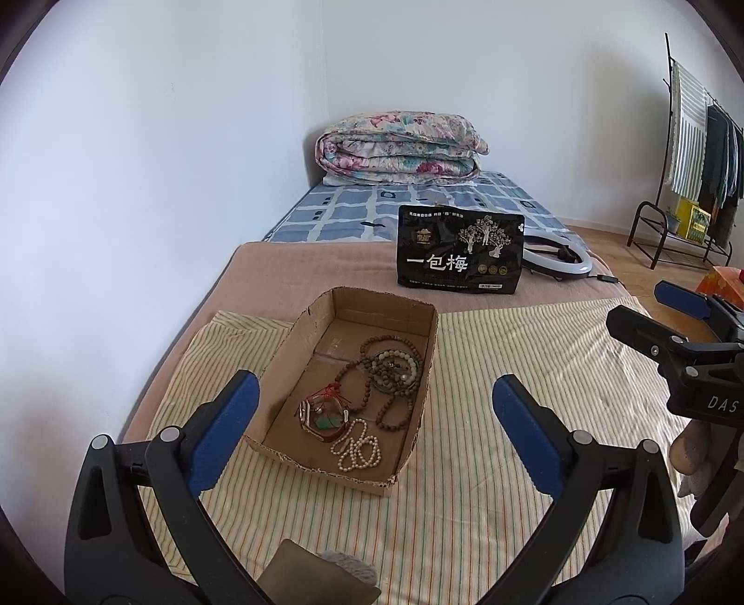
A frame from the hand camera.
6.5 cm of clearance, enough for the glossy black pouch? Nope.
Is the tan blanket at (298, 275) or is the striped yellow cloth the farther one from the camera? The tan blanket.
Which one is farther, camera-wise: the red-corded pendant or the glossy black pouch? The glossy black pouch.
